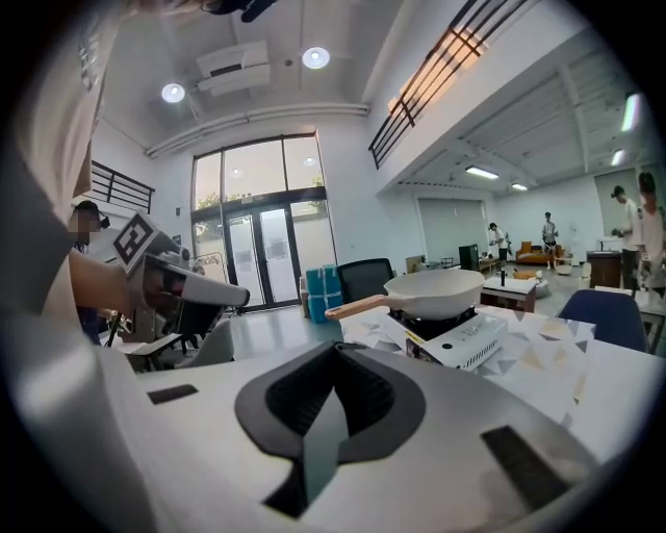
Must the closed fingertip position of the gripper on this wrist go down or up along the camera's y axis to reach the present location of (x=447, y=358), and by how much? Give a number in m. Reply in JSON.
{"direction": "down", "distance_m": 0.142}

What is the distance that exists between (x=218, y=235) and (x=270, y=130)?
3.010 meters

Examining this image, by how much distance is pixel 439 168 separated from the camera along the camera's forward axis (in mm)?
2795

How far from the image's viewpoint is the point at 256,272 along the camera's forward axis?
11.598 feet

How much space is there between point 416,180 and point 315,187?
2598 millimetres

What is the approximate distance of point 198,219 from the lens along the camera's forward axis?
322.1 cm

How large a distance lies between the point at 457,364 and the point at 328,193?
3.741m

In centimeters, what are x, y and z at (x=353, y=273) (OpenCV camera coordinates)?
(16.9, 8.6, 134.2)

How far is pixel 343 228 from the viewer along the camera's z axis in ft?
11.596

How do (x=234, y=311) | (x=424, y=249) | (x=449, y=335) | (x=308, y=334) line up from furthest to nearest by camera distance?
(x=424, y=249)
(x=234, y=311)
(x=308, y=334)
(x=449, y=335)

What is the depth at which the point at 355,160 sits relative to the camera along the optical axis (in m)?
3.492

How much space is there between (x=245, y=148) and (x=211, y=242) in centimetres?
265.2

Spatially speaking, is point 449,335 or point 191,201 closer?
point 449,335

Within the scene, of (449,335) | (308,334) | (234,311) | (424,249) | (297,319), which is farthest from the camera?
(424,249)

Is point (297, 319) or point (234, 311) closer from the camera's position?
point (297, 319)

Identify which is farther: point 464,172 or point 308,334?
point 464,172

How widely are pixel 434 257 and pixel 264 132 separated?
222.03 inches

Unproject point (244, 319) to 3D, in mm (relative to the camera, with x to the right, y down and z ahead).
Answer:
(-1994, 1242, 3109)

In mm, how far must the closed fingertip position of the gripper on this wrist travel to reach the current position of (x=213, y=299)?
132

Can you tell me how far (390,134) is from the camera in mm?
2623

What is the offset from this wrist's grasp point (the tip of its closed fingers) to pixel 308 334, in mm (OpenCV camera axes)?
(-358, 983, 2039)

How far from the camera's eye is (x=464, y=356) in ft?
0.804

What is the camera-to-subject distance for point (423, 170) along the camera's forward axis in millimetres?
2941

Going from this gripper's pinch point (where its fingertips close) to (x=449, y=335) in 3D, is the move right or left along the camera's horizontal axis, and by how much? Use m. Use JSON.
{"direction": "right", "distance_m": 0.292}

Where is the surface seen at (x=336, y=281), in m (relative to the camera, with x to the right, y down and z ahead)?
(0.046, 0.291, 2.473)

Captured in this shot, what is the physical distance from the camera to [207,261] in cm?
326.9

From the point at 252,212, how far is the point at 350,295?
3.387 meters
